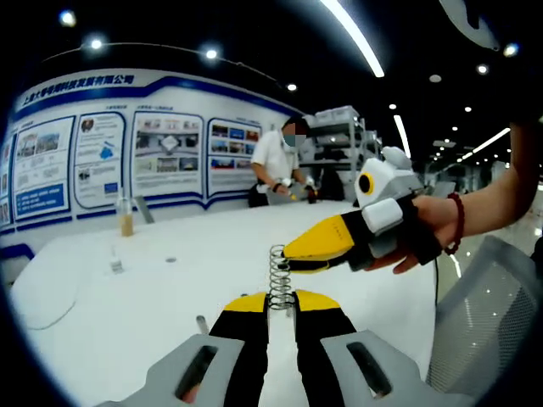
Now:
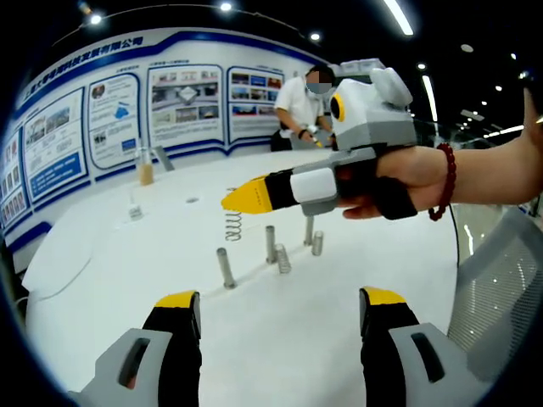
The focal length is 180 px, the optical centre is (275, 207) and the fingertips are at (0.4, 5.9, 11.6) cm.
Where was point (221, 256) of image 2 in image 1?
[201, 323]
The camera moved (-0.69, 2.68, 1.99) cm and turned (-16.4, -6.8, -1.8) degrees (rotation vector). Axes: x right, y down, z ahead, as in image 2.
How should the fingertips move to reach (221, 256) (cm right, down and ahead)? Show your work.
In image 1: (201, 323)
Lens distortion: too large to triangulate
Depth by eye ~ 18.5 cm
Right of the camera ~ -5.9 cm
Down from the camera ~ 5.3 cm
Offset = (right, down, depth) - fingertips = (-5.9, 5.3, 18.5) - (0.4, 5.9, 11.6) = (-6.3, -0.6, 6.9) cm
Between the fingers? no
